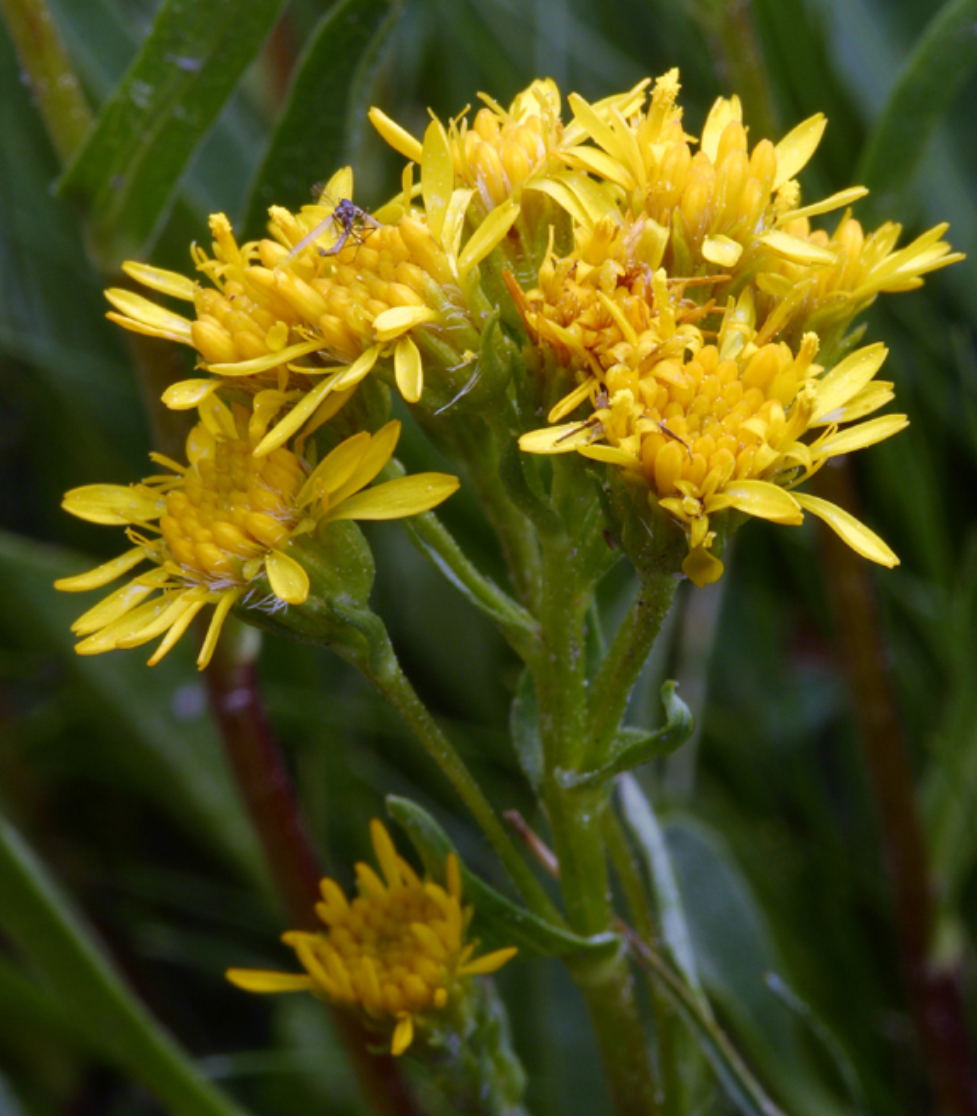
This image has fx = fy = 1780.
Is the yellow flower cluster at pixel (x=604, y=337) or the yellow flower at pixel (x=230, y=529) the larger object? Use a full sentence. The larger object between the yellow flower at pixel (x=230, y=529) and the yellow flower cluster at pixel (x=604, y=337) turns out to be the yellow flower cluster.
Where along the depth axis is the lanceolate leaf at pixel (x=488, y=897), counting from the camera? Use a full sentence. The lanceolate leaf at pixel (x=488, y=897) has a depth from the camera of 10.0 cm.
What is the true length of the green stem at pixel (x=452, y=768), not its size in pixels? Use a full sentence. Measured end to end, the green stem at pixel (x=452, y=768) is approximately 1.9 cm.
